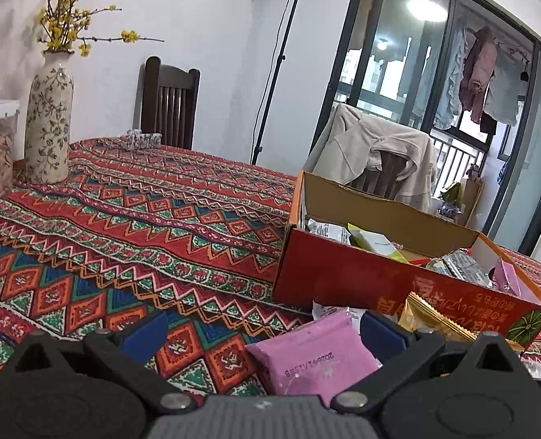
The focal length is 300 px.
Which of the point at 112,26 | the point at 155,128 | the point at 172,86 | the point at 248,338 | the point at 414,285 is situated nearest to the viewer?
the point at 248,338

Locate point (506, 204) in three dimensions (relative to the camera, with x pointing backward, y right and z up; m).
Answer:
(-1.986, 2.006, 0.166)

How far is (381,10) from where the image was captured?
1.653 metres

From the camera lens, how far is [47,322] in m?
0.155

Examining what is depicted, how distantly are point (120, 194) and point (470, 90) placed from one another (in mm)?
3378

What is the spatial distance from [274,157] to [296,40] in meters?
0.756

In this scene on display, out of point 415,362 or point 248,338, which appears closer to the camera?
point 415,362

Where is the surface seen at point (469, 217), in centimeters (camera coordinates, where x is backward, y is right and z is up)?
(-339.6, 264.4, 6.6)

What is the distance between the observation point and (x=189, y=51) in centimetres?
98.6

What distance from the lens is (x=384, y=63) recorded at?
6.032 feet

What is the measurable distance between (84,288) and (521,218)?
3070 millimetres

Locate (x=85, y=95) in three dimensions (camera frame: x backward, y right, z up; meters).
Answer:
(-0.533, -0.401, 0.280)

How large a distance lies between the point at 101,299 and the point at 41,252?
3.54 inches

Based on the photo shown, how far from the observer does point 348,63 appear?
183.6 centimetres

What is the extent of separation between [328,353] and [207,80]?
1373mm

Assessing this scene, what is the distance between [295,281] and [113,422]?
0.203 meters

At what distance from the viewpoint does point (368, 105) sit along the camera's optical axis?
6.486 feet

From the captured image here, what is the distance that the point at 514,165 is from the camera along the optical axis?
1851 mm

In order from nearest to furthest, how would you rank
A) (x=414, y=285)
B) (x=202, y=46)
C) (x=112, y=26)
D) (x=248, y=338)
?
(x=248, y=338) < (x=414, y=285) < (x=112, y=26) < (x=202, y=46)

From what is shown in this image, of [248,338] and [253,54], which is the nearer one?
[248,338]

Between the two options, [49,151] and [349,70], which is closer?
[49,151]

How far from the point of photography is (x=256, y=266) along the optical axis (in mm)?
297

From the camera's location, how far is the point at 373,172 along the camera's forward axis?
1210 mm
